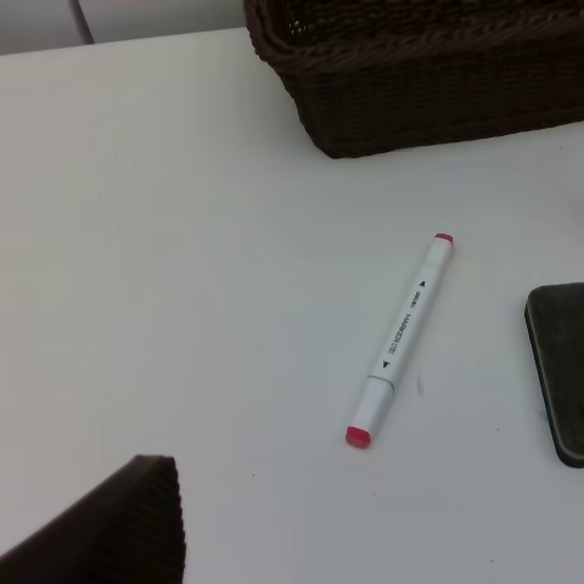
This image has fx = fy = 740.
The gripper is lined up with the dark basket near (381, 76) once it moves 8 mm left and 19 mm up.
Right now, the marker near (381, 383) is 307 mm from the gripper tips.
